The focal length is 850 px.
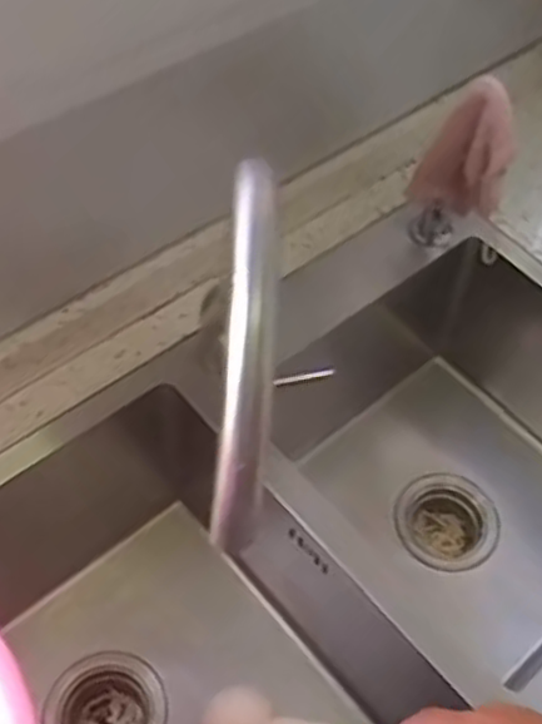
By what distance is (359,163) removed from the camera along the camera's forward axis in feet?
2.96

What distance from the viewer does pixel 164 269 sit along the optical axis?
0.76 m

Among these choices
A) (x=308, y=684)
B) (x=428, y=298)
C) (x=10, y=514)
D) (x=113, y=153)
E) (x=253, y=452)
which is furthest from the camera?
(x=10, y=514)

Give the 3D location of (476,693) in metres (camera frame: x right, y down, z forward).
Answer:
(0.148, 0.239, 0.603)

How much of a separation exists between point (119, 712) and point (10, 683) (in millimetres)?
444

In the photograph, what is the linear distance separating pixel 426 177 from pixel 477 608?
442 millimetres

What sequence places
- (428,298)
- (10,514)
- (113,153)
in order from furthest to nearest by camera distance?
(10,514), (428,298), (113,153)

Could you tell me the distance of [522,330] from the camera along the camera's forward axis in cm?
92.5

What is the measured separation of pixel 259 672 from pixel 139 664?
0.12 meters

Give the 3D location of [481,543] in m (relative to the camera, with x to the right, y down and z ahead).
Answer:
(0.221, 0.190, 0.879)

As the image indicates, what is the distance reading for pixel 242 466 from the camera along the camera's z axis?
0.38 meters

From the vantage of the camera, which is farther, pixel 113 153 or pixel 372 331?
pixel 372 331

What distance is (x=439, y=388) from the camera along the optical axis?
3.454 feet

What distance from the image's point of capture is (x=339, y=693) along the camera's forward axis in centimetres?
79.7

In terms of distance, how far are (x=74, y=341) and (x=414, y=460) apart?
0.64 metres

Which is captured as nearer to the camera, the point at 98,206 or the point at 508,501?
the point at 98,206

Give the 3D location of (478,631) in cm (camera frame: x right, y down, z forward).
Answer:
(20.9, 27.1, 83.9)

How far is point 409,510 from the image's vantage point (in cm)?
89.9

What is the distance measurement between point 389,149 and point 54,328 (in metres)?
0.41

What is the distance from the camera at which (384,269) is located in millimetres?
1021

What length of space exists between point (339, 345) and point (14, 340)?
47.9 centimetres

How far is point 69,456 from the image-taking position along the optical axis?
4.549 feet

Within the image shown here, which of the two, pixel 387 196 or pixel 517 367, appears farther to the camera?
pixel 517 367
